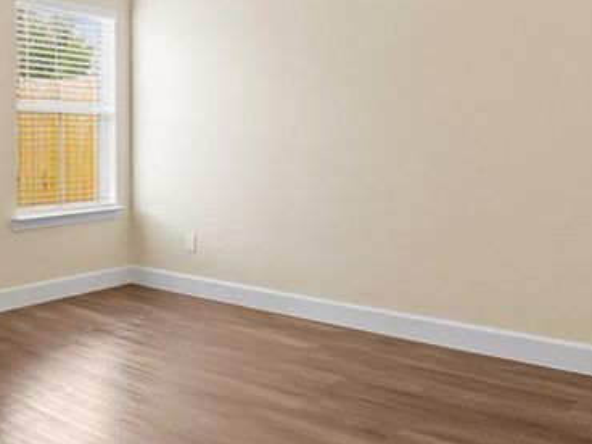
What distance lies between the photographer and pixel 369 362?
3.47 metres

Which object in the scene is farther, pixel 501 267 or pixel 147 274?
pixel 147 274

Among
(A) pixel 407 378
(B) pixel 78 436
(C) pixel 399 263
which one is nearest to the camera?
(B) pixel 78 436

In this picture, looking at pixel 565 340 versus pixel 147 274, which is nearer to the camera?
pixel 565 340

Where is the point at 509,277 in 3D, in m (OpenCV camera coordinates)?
(1.03, 0.25, 3.59)

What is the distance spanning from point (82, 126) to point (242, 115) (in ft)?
3.94

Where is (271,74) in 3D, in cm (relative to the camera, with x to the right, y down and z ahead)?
(-17, -94, 423)

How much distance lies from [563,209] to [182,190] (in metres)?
2.43

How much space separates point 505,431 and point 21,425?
5.90ft

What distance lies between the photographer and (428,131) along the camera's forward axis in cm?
372

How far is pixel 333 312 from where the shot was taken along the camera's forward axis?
4134 mm

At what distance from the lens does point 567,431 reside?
2.76 metres

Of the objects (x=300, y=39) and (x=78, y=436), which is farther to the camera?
(x=300, y=39)

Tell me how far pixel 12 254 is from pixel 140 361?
55.3 inches

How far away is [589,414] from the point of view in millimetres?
2953

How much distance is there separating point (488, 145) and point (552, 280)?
28.0 inches

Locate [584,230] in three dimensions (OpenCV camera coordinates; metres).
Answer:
(1.31, 0.02, 3.39)

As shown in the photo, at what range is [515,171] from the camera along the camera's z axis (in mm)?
3526

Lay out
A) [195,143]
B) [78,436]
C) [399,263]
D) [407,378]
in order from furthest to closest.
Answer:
[195,143]
[399,263]
[407,378]
[78,436]

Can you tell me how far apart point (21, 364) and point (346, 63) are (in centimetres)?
241

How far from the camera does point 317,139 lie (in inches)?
161

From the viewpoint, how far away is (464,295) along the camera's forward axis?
12.2 feet

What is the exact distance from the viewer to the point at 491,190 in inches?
142
